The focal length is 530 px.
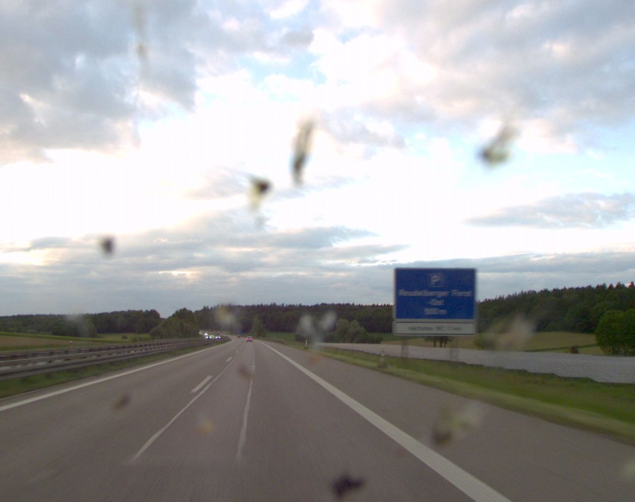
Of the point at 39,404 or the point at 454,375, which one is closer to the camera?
the point at 39,404

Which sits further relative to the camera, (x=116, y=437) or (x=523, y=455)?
(x=116, y=437)

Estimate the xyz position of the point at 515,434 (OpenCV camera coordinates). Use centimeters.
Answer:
(286, 267, 788)

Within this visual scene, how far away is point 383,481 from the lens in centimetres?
528

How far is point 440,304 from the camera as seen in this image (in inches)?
1039

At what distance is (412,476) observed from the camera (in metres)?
5.49

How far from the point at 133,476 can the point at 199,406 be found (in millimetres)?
5673

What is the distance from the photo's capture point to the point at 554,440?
7.47 metres

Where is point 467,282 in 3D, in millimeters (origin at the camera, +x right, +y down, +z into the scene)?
(7050, 1623, 26707)

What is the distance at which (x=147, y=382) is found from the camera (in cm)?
1678

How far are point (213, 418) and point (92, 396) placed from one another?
17.8 feet

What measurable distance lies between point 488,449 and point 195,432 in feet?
14.0

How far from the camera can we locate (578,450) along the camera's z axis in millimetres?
6975

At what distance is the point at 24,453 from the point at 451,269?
22876 mm

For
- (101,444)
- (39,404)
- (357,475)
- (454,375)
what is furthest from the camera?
(454,375)

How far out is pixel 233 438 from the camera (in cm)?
739

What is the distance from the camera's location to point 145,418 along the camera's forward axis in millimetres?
9173

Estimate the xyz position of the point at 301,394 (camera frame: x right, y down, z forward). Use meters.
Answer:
(-0.45, 3.59, 13.09)

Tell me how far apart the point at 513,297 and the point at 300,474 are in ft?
74.6

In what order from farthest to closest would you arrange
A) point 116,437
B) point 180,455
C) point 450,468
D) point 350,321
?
point 350,321
point 116,437
point 180,455
point 450,468

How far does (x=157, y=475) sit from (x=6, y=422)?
515 cm

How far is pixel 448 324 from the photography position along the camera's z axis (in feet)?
86.3

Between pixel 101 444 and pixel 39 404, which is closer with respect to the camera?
pixel 101 444
